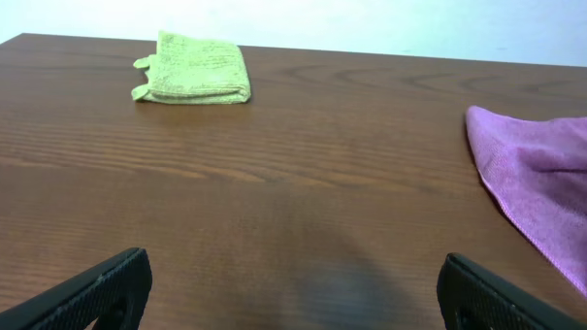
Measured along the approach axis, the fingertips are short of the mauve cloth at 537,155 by 10.0 in.
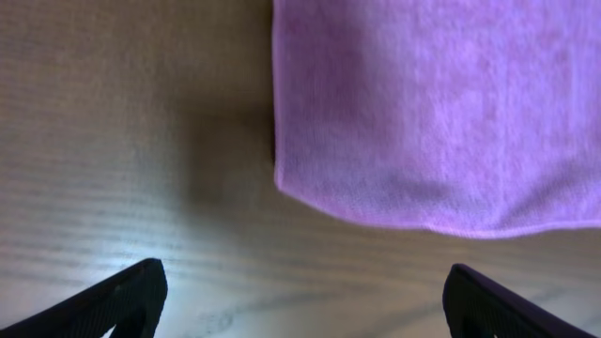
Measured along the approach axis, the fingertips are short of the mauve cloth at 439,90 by 5.5 in.
